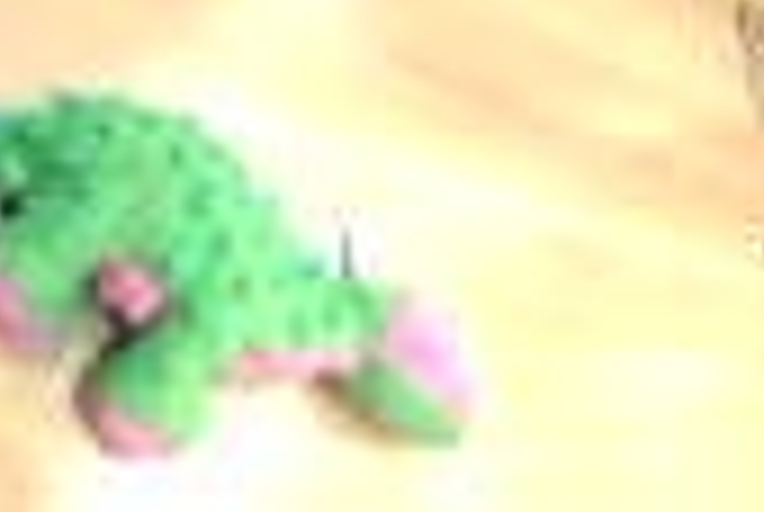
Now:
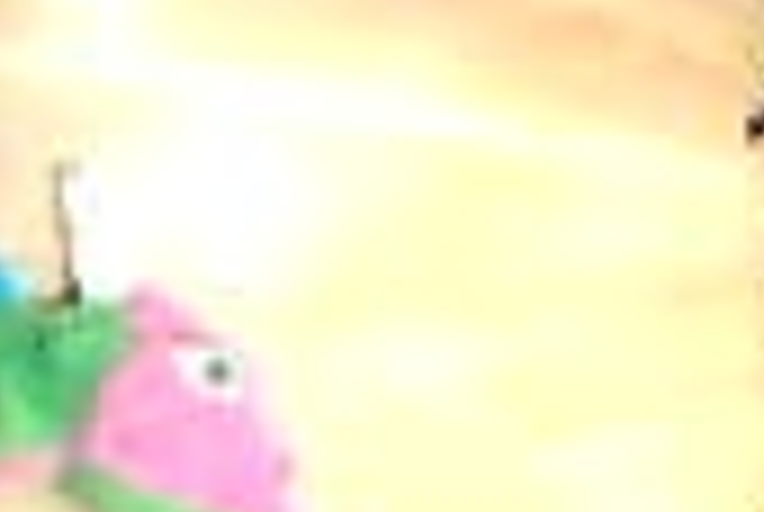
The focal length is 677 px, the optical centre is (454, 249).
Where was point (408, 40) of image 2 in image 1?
[537, 162]
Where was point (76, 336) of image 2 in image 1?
[377, 291]
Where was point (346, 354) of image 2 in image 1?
[495, 352]
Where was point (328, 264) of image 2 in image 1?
[487, 294]
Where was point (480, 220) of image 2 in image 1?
[579, 281]
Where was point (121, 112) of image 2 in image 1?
[377, 186]
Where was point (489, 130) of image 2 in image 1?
[585, 224]
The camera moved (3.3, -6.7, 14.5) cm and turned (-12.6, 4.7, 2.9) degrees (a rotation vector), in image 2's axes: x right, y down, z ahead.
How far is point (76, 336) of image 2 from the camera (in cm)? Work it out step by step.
Same point in image 1: (377, 291)
Lens distortion: too large to triangulate
Estimated depth ≈ 15.4 cm
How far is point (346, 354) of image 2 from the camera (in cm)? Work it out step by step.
Same point in image 1: (495, 352)
Lens distortion: small
Without the rotation = (495, 352) rotated by (12.6, -4.7, -2.9) degrees = (440, 201)
Disparity in y = 201 − 354 = -153 px
Pixels from centre = 201 − 249 = -48 px
Depth = (focal length × move down − pixels from centre × move ahead) ÷ disparity = (677 × (-6.7) − (-48) × 14.5) ÷ (-153) = (-4535.9 − (-696)) ÷ (-153) = -3839.9 ÷ (-153) = 25.1 cm
